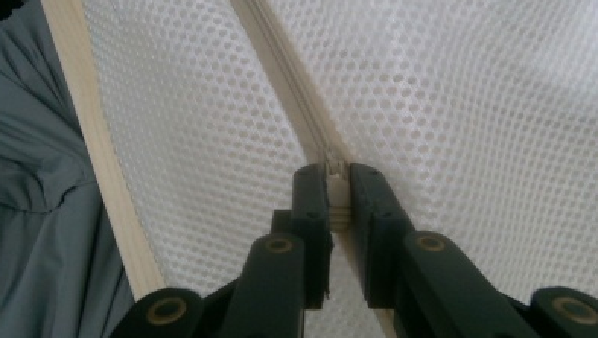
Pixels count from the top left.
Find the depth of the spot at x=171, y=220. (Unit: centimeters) 12.5 cm
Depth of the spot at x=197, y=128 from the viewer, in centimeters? 11.2 cm
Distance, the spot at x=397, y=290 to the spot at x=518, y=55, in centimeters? 10.0 cm
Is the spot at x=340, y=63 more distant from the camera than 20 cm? no
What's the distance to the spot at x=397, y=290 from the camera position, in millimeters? 73 mm
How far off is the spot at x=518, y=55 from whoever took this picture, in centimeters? 11.8 cm
